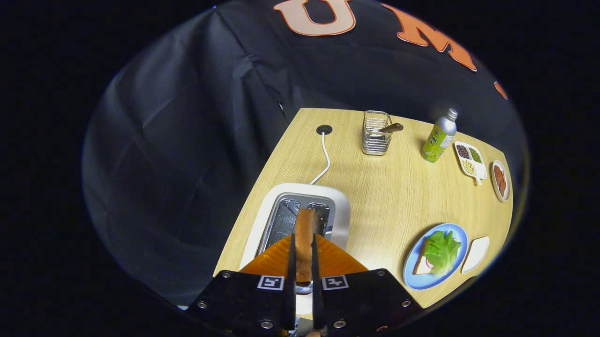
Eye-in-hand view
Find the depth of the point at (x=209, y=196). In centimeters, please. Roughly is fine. 61 cm
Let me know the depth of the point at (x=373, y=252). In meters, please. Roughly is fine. 0.27 m
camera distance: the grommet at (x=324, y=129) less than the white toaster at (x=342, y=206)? no
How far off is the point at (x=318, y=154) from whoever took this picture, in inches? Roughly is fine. 18 in
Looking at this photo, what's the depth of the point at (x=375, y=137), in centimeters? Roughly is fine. 36 cm
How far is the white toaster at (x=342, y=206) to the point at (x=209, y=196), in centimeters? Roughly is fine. 65 cm
